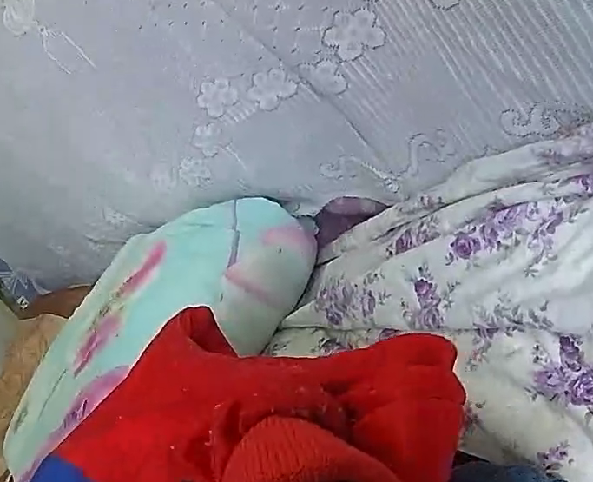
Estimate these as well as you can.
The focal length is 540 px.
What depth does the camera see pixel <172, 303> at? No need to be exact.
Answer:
about 506 millimetres
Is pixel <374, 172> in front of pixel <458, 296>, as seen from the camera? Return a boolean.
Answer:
false
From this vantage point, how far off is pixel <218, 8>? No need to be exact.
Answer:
about 402 millimetres
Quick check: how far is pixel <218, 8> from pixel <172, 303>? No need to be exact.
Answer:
about 276 millimetres
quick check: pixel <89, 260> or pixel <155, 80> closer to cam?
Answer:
pixel <155, 80>
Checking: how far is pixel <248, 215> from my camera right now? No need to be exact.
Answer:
about 547 millimetres
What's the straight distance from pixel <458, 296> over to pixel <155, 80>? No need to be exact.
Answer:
about 359 millimetres
